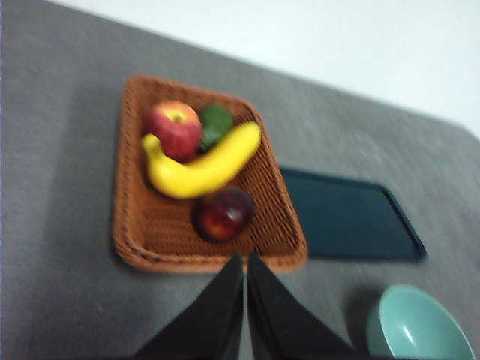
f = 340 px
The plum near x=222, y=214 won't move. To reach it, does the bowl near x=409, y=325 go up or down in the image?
up
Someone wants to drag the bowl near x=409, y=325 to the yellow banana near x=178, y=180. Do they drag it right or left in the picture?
left
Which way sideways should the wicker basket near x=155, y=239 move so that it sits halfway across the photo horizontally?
right
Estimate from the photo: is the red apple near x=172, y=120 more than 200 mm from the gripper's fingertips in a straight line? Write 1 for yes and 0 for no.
1
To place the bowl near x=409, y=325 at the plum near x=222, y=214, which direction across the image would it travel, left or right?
left
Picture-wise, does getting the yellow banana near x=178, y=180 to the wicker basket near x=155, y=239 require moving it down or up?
down
